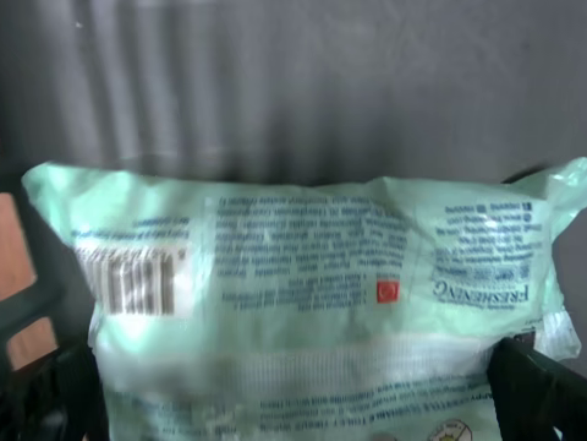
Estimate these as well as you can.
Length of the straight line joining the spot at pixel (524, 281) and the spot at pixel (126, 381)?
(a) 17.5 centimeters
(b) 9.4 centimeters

b

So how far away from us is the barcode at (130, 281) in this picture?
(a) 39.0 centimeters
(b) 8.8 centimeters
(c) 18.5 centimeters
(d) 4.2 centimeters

b

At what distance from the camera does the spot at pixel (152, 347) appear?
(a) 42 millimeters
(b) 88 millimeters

b

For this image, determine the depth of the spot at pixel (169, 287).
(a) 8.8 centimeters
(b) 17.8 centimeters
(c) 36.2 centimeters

a

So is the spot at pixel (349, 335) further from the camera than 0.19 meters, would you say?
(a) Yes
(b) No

b

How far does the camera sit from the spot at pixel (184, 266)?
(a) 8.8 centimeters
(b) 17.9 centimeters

a

